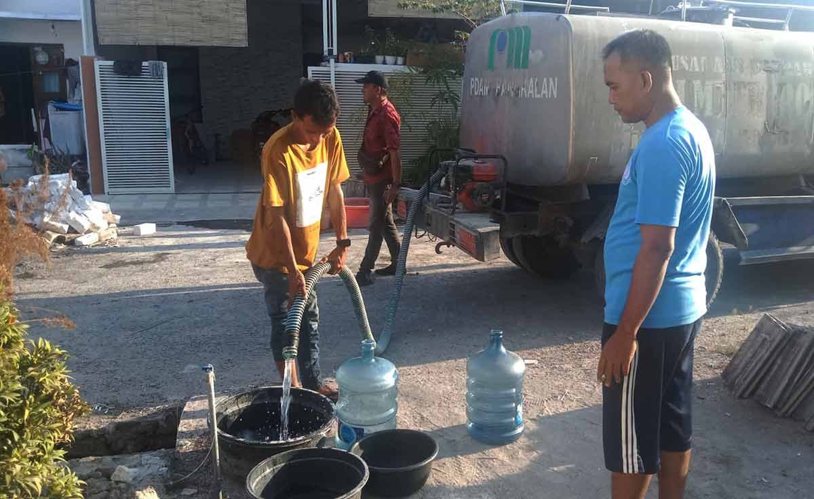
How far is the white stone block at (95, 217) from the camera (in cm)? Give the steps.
Edge pixels: (90, 209), (102, 229)
Actual span ≈ 30.3 cm
Apparent span = sqrt((102 - 90)^2 + (229 - 209)^2) = 23 px
Focal length ≈ 700 px
Depth = focal length * actual span / apparent span = 700 * 30.3 / 23 = 922.2 cm
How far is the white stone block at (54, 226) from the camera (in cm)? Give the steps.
Edge pixels: (40, 222), (68, 231)
Actual span ≈ 35.1 cm
Apparent span = sqrt((68 - 40)^2 + (231 - 222)^2) = 29 px
Depth = focal length * actual span / apparent span = 700 * 35.1 / 29 = 847.2 cm
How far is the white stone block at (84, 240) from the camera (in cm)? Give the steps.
Edge pixels: (72, 242), (99, 237)
Actual span ≈ 34.6 cm
Apparent span = sqrt((99 - 72)^2 + (242 - 237)^2) = 27 px
Depth = focal length * actual span / apparent span = 700 * 34.6 / 27 = 897.0 cm
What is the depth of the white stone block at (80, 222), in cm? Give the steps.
Edge pixels: (67, 213), (88, 230)
Actual span ≈ 34.1 cm
Apparent span = sqrt((88 - 67)^2 + (230 - 213)^2) = 27 px
Depth = focal length * actual span / apparent span = 700 * 34.1 / 27 = 884.1 cm
